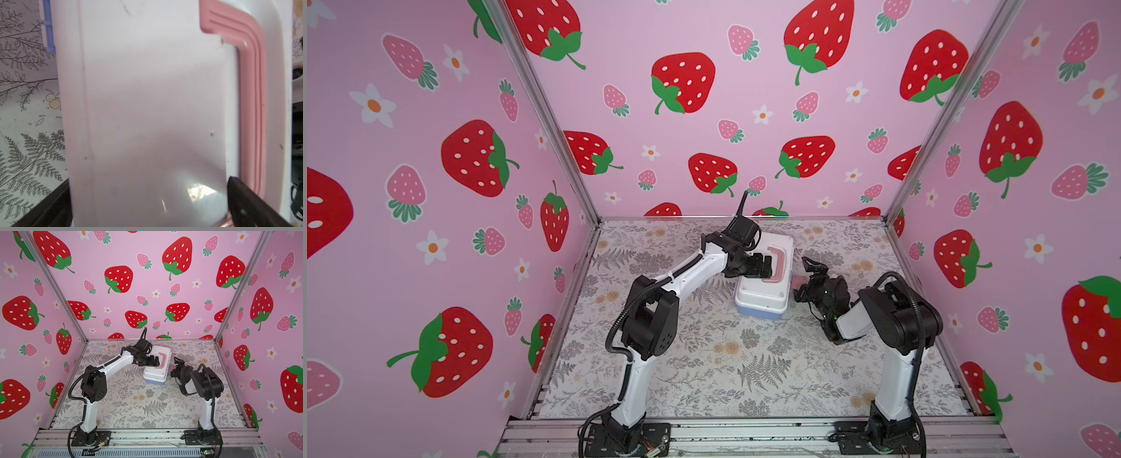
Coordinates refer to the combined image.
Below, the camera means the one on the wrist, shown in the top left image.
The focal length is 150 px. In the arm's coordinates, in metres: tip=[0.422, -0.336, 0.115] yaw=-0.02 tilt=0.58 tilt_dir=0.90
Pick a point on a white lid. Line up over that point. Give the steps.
White lid: pixel (143, 73)
Going straight down, the gripper lands at: (122, 138)
Error right in the image ≈ -0.014 m (measured in the arm's xy plane; from this camera angle, the point appears right of the landing spot)
Error up in the image ≈ 0.061 m
Image right, in the arm's axes = (cos(yaw), sin(yaw)) = (cos(-0.02), sin(-0.02)) = (1.000, -0.020)
Image up, in the arm's axes = (-sin(yaw), cos(yaw)) = (0.020, 1.000)
Move = error right * image right + error up * image up = -0.014 * (1.000, -0.020) + 0.061 * (0.020, 1.000) = (-0.013, 0.061) m
New position = tip + move = (0.422, -0.336) + (-0.013, 0.061) = (0.409, -0.275) m
Distance to move = sqrt((-0.013)^2 + 0.061^2) = 0.062 m
Lined up before moving (within 0.02 m)? 0.062 >= 0.02, so no
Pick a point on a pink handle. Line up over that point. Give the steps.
Pink handle: pixel (251, 96)
Going straight down, the gripper lands at: (122, 138)
Error right in the image ≈ 0.057 m
Error up in the image ≈ 0.051 m
Image right, in the arm's axes = (cos(yaw), sin(yaw)) = (cos(-0.02), sin(-0.02)) = (1.000, -0.020)
Image up, in the arm's axes = (-sin(yaw), cos(yaw)) = (0.020, 1.000)
Move = error right * image right + error up * image up = 0.057 * (1.000, -0.020) + 0.051 * (0.020, 1.000) = (0.058, 0.050) m
New position = tip + move = (0.422, -0.336) + (0.058, 0.050) = (0.480, -0.286) m
Distance to move = sqrt(0.058^2 + 0.050^2) = 0.077 m
Lined up before moving (within 0.02 m)? 0.077 >= 0.02, so no
